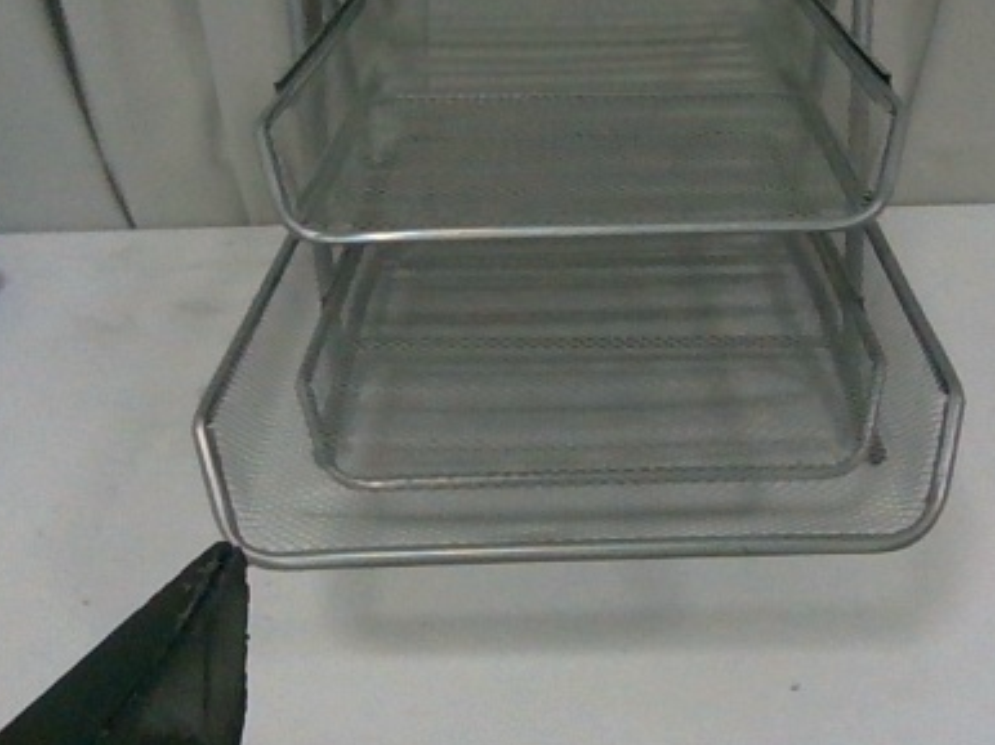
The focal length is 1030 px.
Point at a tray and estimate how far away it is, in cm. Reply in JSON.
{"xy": [400, 99], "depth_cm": 68.9}
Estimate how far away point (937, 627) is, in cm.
43.7
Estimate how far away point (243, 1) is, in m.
0.650
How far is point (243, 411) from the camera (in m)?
0.375
